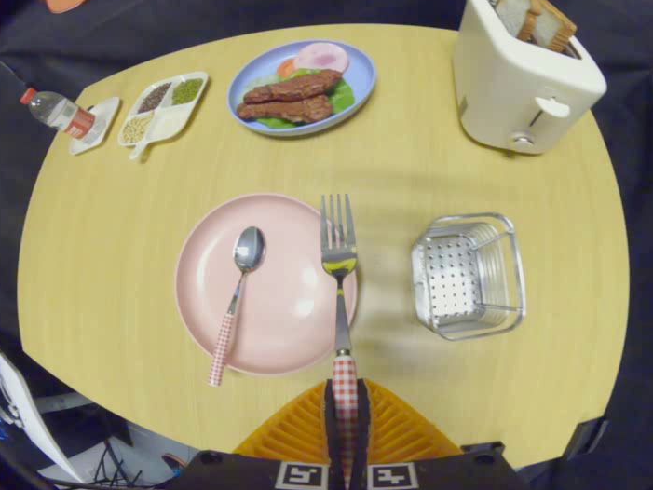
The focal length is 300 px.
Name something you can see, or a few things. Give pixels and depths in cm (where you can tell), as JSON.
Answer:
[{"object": "empty wire cutlery holder", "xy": [470, 276]}, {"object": "checked handle", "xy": [224, 342], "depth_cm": 28.4}, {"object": "round pink plate", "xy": [287, 320], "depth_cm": 30.3}, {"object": "steel fork", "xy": [339, 270]}]

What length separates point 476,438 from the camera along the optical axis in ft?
0.79

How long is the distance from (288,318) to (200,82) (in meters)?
0.43

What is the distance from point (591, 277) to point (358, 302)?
0.30 metres

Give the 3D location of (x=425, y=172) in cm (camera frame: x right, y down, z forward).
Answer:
(11.2, -9.6, 32.4)

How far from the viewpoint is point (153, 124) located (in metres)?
0.38

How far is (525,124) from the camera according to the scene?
0.773 ft

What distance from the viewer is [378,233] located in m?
0.31

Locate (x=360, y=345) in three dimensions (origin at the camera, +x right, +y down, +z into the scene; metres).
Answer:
(0.033, 0.117, 0.289)

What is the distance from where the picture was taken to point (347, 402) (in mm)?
113

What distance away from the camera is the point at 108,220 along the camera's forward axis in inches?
14.58

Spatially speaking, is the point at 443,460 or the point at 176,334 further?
the point at 176,334

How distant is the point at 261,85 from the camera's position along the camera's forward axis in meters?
0.35

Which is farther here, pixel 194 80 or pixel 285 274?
pixel 194 80

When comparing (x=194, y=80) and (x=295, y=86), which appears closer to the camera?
(x=295, y=86)

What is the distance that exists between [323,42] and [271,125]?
19.0 cm

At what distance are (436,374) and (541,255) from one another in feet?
0.65

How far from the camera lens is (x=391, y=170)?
1.080 feet
